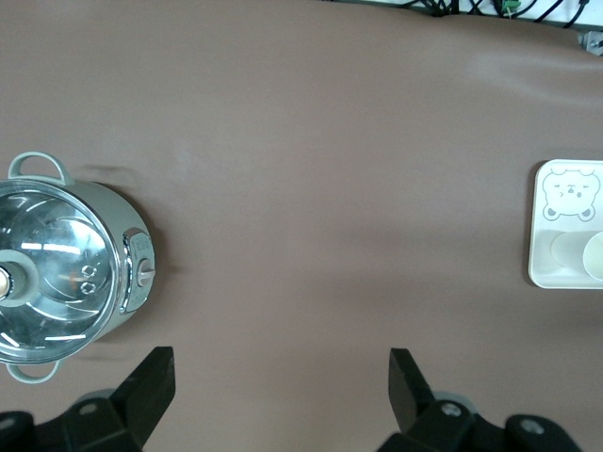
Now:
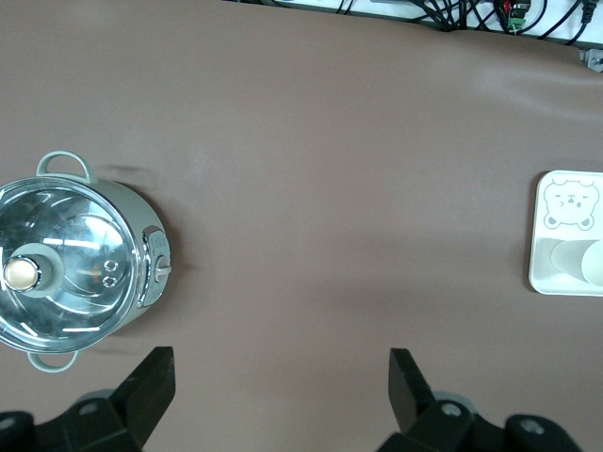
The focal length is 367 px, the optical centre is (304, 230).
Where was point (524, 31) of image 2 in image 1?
[519, 14]
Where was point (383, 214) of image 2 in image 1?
[376, 209]
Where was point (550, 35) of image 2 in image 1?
[547, 18]
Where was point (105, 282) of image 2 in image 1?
[84, 288]
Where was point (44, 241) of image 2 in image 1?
[22, 247]
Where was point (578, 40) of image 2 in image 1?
[576, 22]
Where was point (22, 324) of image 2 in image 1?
[2, 334]
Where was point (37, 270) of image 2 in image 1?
[9, 279]
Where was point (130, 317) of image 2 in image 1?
[113, 324]
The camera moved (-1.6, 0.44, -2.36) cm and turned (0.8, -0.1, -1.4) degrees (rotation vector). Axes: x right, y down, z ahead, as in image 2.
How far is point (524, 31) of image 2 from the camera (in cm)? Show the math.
In image 1: (519, 14)
Lens distortion: small
Without the rotation = (519, 14) rotated by (-0.8, 0.1, 1.4) degrees = (523, 26)
Parallax in y = 26 - 31 = -5 px, too small to triangulate
Estimated depth ≈ 63.0 cm
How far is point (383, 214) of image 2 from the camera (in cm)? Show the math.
In image 1: (376, 209)
Lens distortion: small
Without the rotation = (376, 209) rotated by (-0.8, 0.1, 1.4) degrees = (377, 216)
Parallax in x = 377 - 383 = -6 px, too small to triangulate
Estimated depth ≈ 63.7 cm
